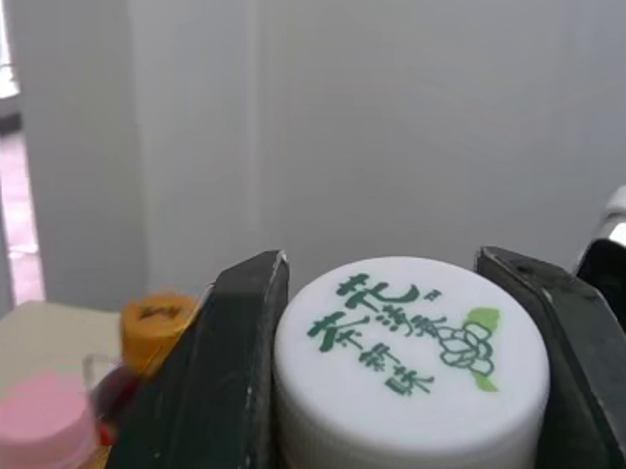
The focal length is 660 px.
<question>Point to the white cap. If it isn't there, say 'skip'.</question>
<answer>(x=410, y=364)</answer>
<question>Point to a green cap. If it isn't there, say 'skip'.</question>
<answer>skip</answer>
